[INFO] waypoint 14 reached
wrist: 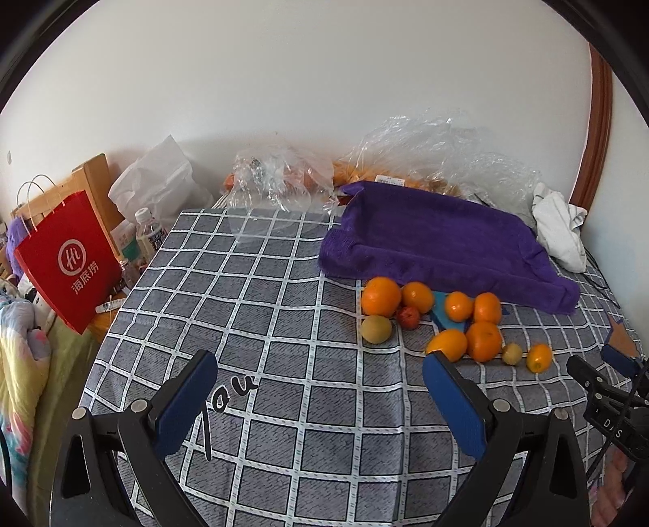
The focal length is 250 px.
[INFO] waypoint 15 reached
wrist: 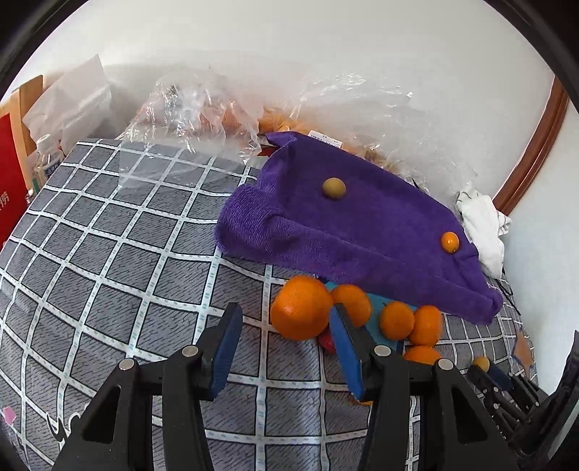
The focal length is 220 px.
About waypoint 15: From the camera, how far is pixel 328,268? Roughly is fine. 0.18 m
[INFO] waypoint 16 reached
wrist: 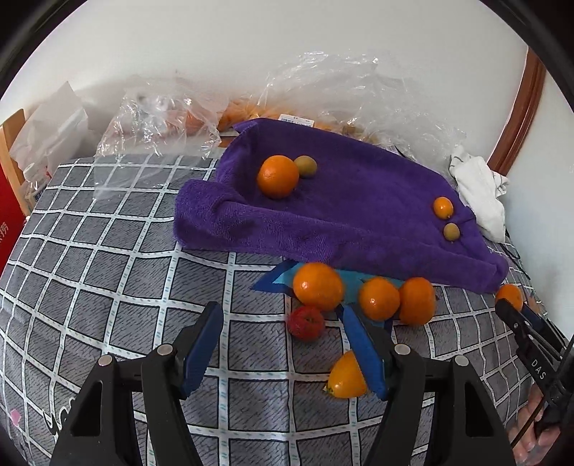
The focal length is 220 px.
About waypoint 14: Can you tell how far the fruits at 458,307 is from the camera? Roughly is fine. 0.23 m
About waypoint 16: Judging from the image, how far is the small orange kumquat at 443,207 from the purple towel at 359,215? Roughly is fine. 0.16 m
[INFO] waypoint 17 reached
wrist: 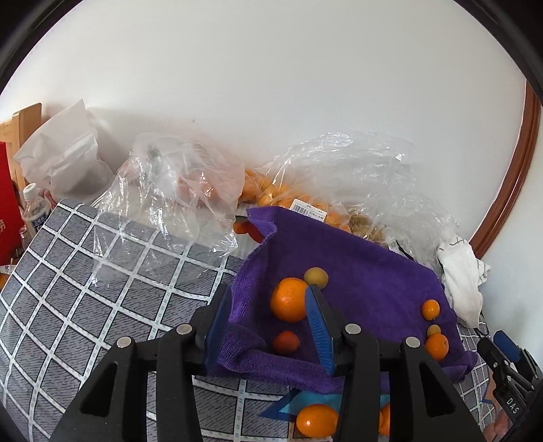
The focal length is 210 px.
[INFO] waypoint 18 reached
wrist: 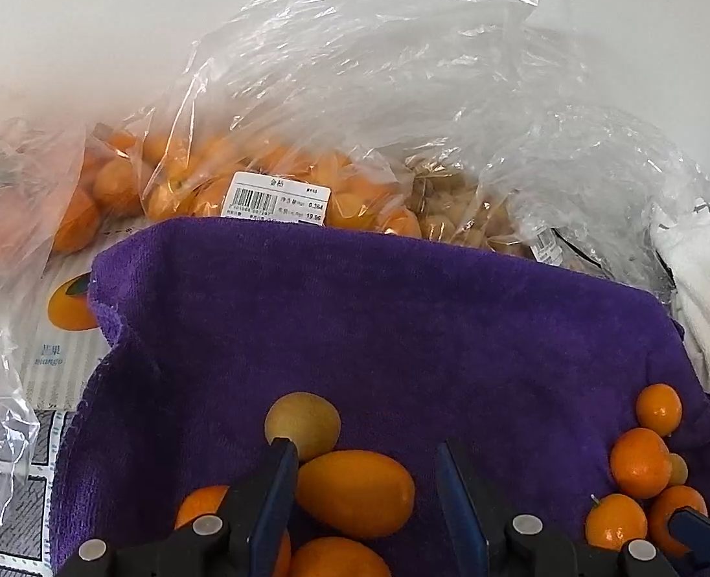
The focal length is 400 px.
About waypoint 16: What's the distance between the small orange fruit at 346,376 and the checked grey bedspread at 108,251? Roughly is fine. 0.20 m
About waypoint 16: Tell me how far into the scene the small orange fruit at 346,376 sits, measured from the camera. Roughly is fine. 0.11 m
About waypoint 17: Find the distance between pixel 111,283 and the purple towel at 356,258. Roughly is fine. 0.32 m
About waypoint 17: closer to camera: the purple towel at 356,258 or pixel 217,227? Pixel 217,227
